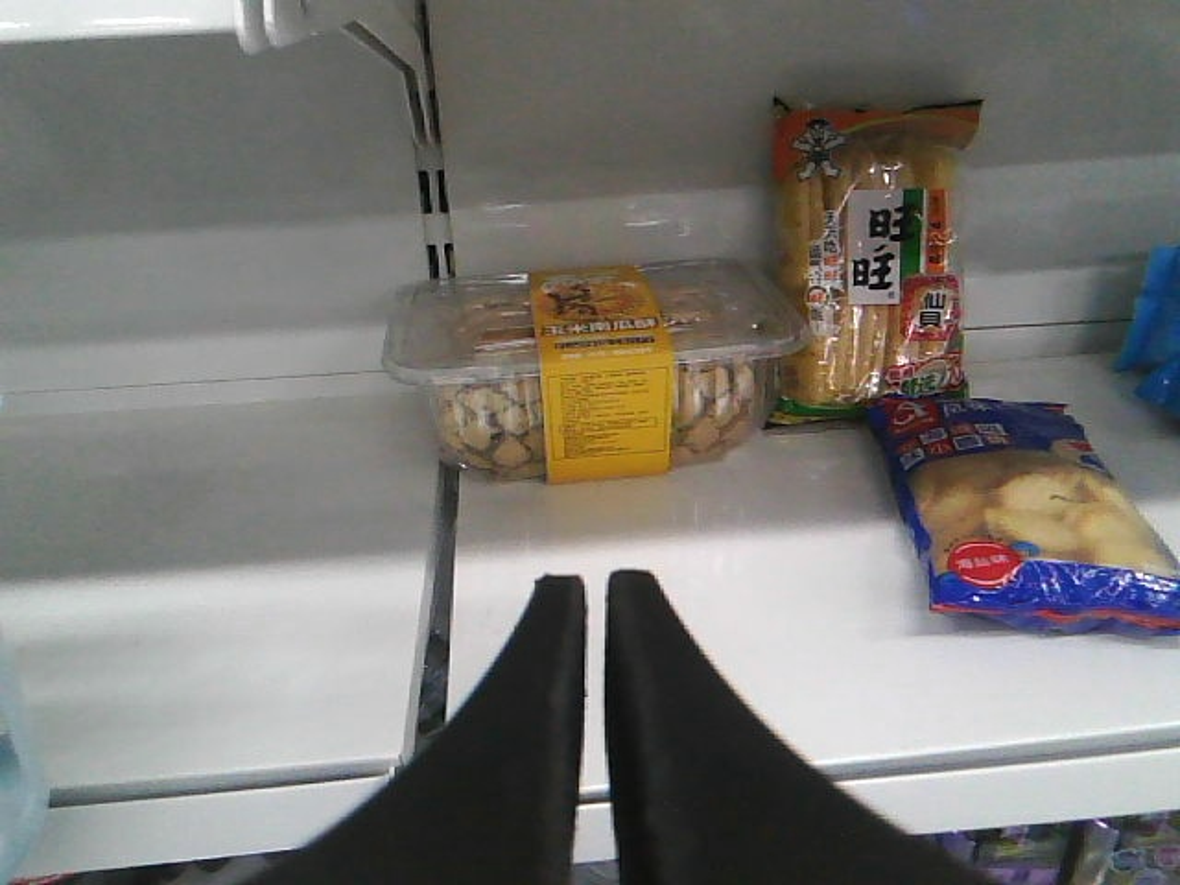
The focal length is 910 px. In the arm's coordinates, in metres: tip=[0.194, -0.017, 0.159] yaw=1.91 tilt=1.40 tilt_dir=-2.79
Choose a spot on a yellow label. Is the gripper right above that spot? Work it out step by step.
Yellow label: pixel (609, 364)
Going straight down, the gripper lands at: (589, 641)
Offset right in the image ≈ 0.006 m
Offset up in the image ≈ 0.345 m
Image right, in the arm's axes = (cos(yaw), sin(yaw)) = (cos(1.91), sin(1.91)) = (-0.333, 0.943)
Image up, in the arm's axes = (-sin(yaw), cos(yaw)) = (-0.943, -0.333)
Move = offset right × image right + offset up × image up = 0.006 × (-0.333, 0.943) + 0.345 × (-0.943, -0.333) = (-0.327, -0.109) m
Goal = tip + move = (0.194, -0.017) + (-0.327, -0.109) = (-0.133, -0.126) m
Distance to move = √((-0.327)² + (-0.109)²) = 0.345 m
Lined up (within 0.02 m)? 0.345 ≥ 0.02, so no
